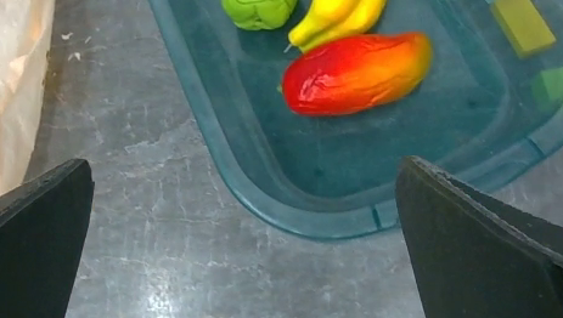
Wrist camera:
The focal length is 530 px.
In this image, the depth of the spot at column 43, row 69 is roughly 41.0 cm.
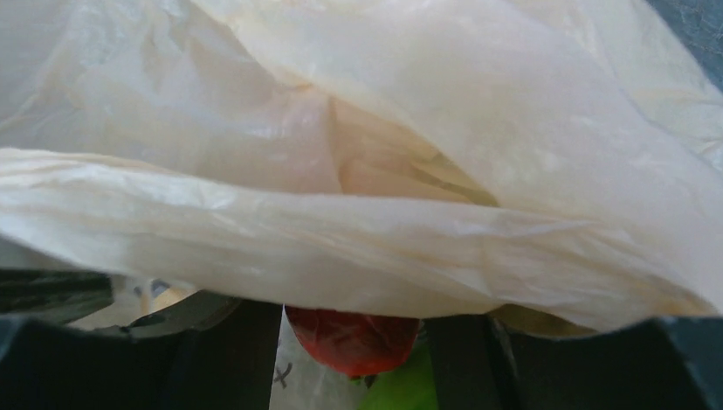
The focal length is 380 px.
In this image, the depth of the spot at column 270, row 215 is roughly 8.3 cm.
